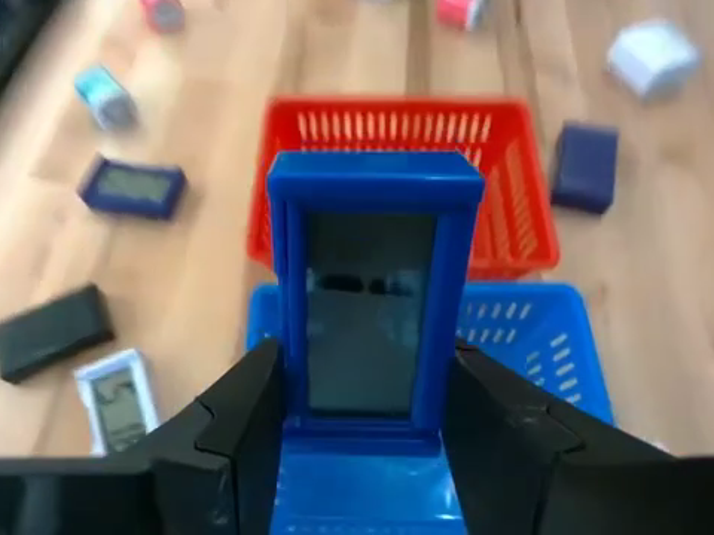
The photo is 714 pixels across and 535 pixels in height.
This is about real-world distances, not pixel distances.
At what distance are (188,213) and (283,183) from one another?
0.255 m

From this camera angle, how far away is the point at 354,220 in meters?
0.087

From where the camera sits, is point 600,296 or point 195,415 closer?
point 195,415

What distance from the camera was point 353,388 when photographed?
0.340ft

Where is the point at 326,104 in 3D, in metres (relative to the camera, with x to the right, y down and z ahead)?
(-0.019, -0.097, 0.288)

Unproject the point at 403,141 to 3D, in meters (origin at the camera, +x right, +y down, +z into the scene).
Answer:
(0.029, -0.080, 0.310)

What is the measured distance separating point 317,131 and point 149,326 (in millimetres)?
158

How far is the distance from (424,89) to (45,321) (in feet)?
1.005

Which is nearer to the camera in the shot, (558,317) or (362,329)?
(362,329)

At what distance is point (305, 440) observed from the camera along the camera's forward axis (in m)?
0.104

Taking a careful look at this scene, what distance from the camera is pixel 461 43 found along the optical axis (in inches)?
15.79

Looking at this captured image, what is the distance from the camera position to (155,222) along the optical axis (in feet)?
1.021

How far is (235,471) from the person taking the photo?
57 millimetres

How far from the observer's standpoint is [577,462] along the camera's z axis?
59mm

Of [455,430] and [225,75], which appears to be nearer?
[455,430]

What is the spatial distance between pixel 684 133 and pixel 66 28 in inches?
19.82

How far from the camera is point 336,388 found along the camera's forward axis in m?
0.104

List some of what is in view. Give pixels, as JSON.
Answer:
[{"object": "dark window", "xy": [372, 305]}]
